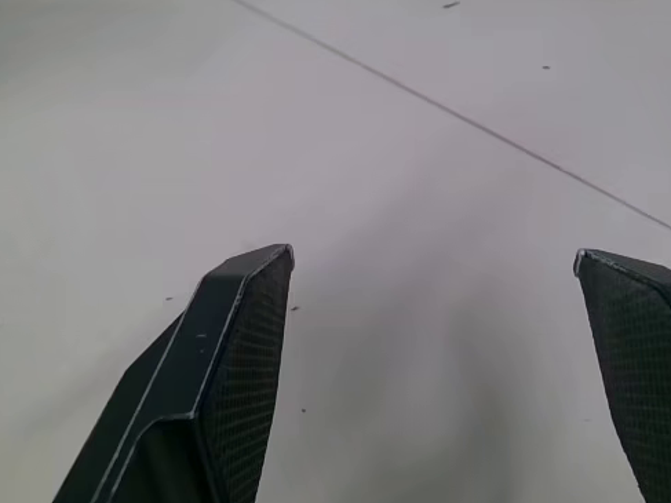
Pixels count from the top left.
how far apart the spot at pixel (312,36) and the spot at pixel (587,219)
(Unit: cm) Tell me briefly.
Going straight from the spot at pixel (312,36) to the spot at pixel (587,219) covers 16.1 centimeters.
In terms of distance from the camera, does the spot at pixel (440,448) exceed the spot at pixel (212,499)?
Yes.
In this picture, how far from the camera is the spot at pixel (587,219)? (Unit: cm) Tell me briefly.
Measured from the camera, the spot at pixel (587,219) is 20.6 centimeters away.
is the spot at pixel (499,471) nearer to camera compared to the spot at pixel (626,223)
Yes.
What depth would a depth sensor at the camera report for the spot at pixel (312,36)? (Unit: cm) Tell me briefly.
The spot at pixel (312,36) sits 27.3 centimeters from the camera.
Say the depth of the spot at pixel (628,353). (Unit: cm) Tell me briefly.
The z-distance from the camera to the spot at pixel (628,353) is 8.1 centimeters.
